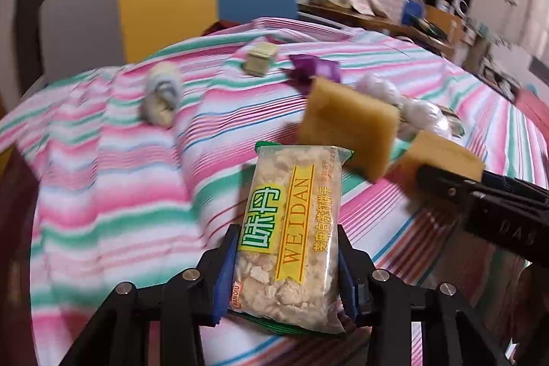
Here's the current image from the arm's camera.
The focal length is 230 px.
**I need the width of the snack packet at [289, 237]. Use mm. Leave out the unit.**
44

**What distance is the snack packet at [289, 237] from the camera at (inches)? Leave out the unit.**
3.8

